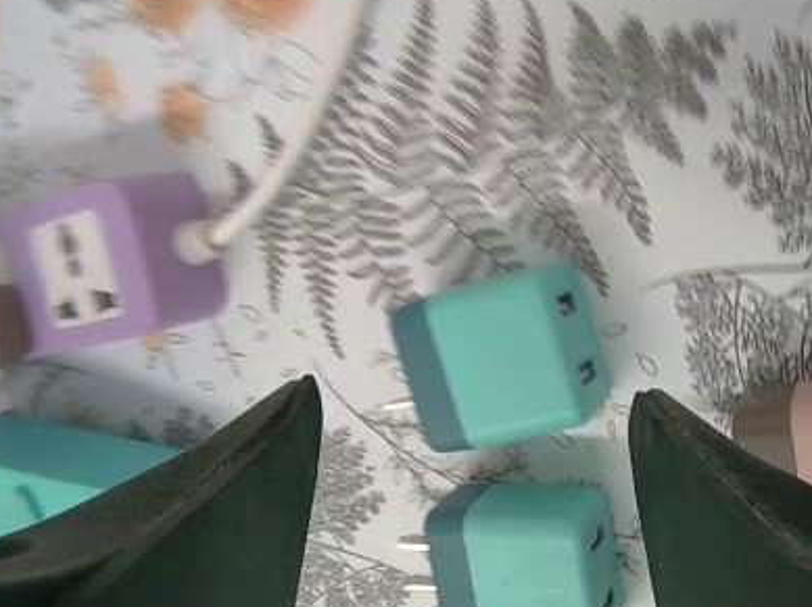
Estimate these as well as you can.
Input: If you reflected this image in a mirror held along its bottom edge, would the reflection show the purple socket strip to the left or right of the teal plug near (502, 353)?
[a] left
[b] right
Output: [a] left
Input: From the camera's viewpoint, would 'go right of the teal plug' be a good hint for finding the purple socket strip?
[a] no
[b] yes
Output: [a] no
